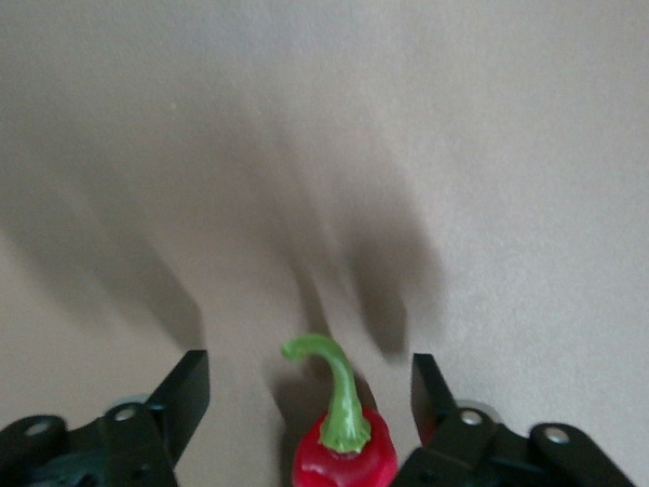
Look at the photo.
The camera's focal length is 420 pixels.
> does the gripper need to shift right to line up with the red pepper
Answer yes or no.
yes
> Tell me how far into the scene the red pepper sits, measured from the camera. Give it in cm. Reply in plain English.
The camera is separated from the red pepper by 13.6 centimeters.
> For the gripper to line up with the red pepper, what vertical move in the end effector's frame is needed? Give it in cm. Reply in plain English.
In the wrist view, the vertical jog that puts the tool tip in line with the red pepper is 0.6 centimeters down.
